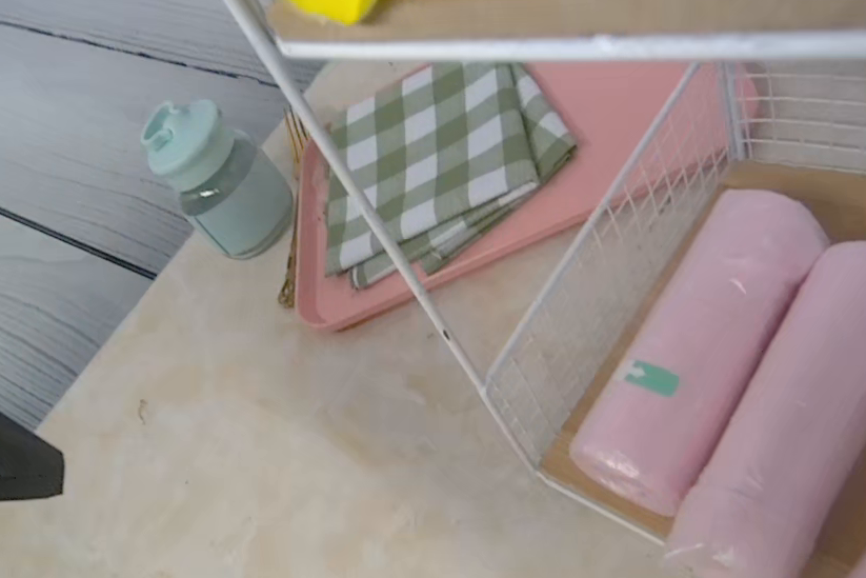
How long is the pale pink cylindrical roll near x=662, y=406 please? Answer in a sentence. The length of the pale pink cylindrical roll near x=662, y=406 is about 13.3 centimeters.
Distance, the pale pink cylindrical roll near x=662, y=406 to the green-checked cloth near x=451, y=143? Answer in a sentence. distance from the pale pink cylindrical roll near x=662, y=406 to the green-checked cloth near x=451, y=143 is roughly 27.2 centimeters
